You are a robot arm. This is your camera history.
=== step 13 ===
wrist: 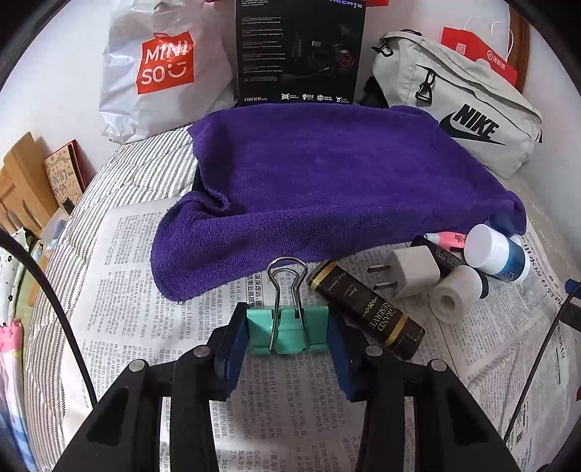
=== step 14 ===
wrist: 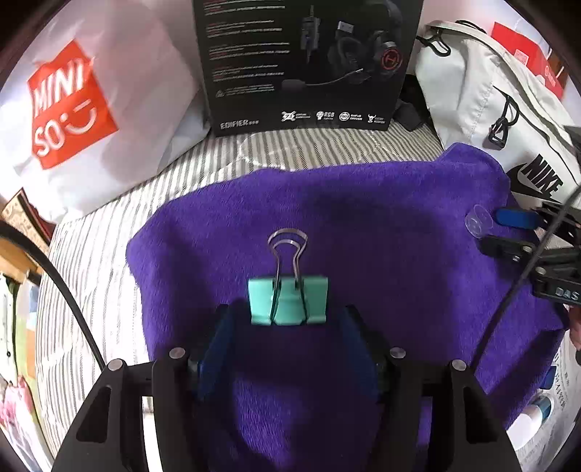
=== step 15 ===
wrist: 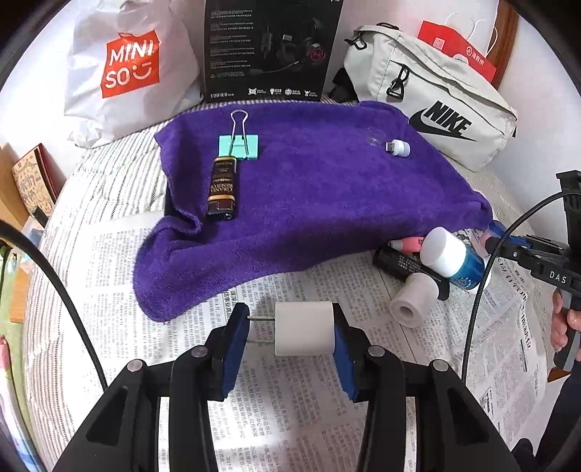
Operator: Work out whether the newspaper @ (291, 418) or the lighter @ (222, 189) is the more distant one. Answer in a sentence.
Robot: The lighter is more distant.
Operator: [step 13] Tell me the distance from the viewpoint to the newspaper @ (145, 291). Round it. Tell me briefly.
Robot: Looks like 13 centimeters.
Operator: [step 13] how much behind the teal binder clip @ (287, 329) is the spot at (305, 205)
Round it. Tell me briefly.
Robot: By about 7 centimeters.
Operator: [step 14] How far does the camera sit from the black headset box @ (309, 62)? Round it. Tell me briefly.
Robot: Roughly 15 centimeters.
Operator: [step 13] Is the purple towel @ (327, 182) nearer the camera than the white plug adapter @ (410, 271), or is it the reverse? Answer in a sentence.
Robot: The white plug adapter is nearer the lens.
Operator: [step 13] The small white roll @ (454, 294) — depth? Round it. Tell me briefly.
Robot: Close to 10 centimeters.
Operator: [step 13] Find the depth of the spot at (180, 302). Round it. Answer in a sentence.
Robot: The depth is 13 centimeters.
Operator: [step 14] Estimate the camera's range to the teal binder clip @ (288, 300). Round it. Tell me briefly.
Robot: About 11 centimeters.
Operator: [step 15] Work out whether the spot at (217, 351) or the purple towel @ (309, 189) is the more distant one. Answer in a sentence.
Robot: The purple towel @ (309, 189) is further.
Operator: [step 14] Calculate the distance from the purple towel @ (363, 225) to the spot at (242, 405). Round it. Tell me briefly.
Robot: Approximately 14 centimeters.
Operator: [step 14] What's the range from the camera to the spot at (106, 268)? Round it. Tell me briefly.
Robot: Somewhere near 14 centimeters.
